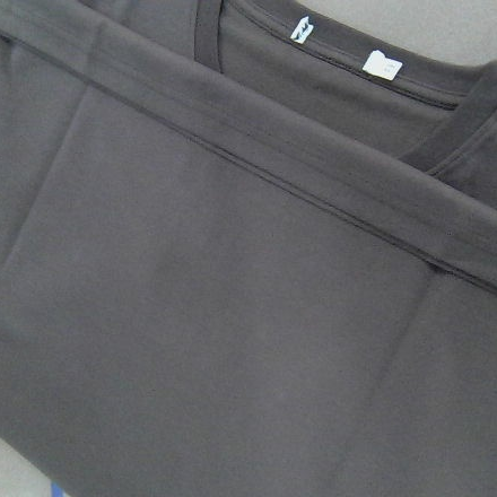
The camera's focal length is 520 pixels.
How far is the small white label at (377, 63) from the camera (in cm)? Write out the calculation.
Actual span ≈ 1.8 cm
Endpoints: (368, 58), (395, 73)
Span in pixels = √((395 − 368)² + (73 − 58)²) = 31 px
Distance = focal length × actual span / span in pixels = 520 × 1.8 / 31 = 30.2 cm
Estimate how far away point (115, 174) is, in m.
0.343
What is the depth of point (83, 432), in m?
0.346
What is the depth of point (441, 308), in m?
0.285
